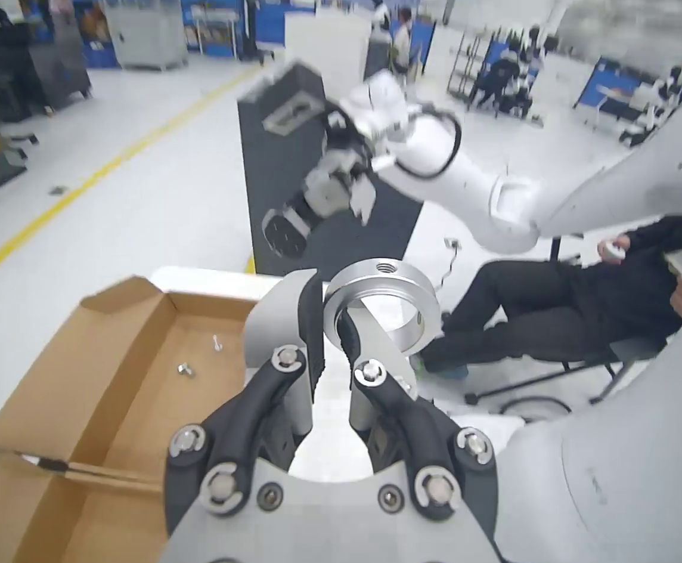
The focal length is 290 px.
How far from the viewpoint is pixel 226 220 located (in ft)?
6.732

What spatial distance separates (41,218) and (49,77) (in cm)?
254.7

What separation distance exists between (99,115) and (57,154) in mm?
1020

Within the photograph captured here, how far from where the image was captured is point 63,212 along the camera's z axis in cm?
185.8

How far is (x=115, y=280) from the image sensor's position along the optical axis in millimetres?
1524

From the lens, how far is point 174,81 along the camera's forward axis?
429.3 centimetres

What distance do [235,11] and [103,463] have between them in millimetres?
6882

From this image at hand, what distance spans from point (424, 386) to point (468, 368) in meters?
0.256

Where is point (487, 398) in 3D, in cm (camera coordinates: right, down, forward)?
(66.1, 52.7, 125.9)

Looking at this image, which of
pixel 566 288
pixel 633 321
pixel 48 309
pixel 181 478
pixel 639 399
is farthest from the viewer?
pixel 48 309

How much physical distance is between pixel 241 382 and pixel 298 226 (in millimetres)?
320

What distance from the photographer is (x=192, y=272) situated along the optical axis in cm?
68.0

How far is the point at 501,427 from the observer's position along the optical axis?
832 mm

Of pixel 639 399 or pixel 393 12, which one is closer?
pixel 639 399

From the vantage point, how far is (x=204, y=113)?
348.9 centimetres

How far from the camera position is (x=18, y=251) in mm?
1542

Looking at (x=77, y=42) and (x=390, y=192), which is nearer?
(x=390, y=192)

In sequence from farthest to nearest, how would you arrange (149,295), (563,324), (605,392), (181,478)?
1. (605,392)
2. (563,324)
3. (149,295)
4. (181,478)

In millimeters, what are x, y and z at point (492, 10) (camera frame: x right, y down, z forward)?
(2695, -4818, 4987)

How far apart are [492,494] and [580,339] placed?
3.814 ft

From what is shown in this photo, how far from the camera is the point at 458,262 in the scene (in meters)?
2.041

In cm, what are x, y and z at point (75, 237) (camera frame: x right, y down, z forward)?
(-170.7, -29.2, 171.0)

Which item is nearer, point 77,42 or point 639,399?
point 639,399
